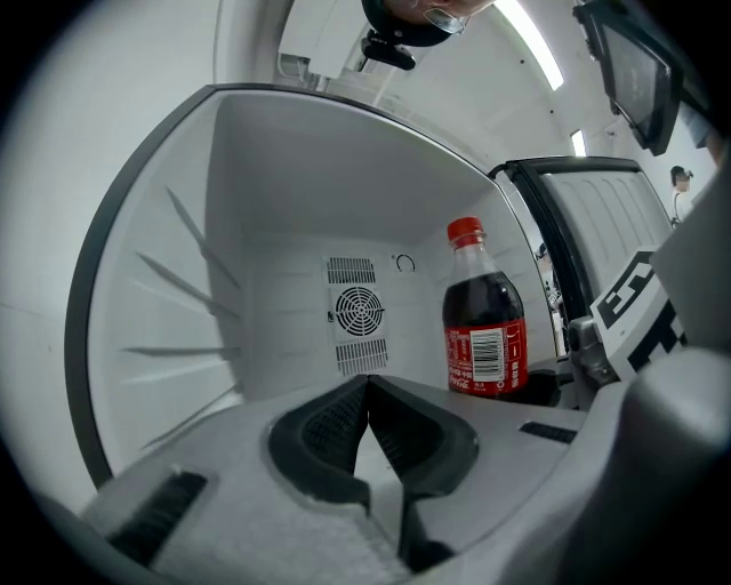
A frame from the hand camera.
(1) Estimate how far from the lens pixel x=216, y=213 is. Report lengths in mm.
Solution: approx. 118 millimeters
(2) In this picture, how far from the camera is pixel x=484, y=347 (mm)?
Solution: approx. 103 millimeters
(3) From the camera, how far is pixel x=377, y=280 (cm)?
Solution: approx. 32.1 centimeters
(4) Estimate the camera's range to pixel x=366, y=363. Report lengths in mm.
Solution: approx. 271 millimeters
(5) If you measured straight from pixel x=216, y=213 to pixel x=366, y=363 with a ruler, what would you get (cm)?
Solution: approx. 27.8 centimeters
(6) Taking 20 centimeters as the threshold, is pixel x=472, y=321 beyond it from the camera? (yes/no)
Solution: no
